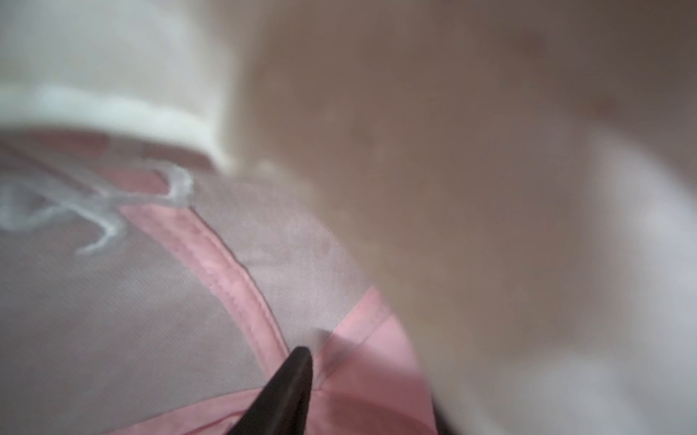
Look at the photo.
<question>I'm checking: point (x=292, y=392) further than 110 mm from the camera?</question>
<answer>No.</answer>
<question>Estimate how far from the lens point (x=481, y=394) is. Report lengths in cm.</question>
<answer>Roughly 16 cm from the viewpoint.</answer>
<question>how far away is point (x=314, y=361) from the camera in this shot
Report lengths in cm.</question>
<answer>It's 15 cm away.</answer>
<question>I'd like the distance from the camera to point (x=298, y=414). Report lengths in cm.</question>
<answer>Depth: 8 cm.</answer>
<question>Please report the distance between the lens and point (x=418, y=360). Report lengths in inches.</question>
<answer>About 6 in.</answer>
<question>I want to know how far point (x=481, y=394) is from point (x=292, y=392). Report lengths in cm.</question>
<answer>Around 14 cm, point to point.</answer>
